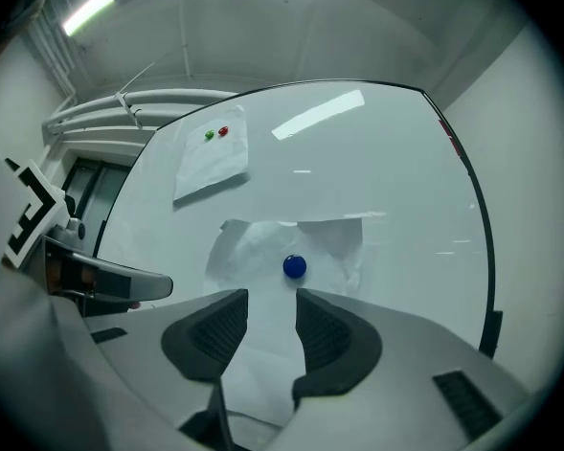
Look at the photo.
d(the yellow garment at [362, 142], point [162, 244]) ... Not in this picture
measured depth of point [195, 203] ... 265 millimetres
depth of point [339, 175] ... 212 millimetres
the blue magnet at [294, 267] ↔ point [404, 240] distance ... 151 millimetres
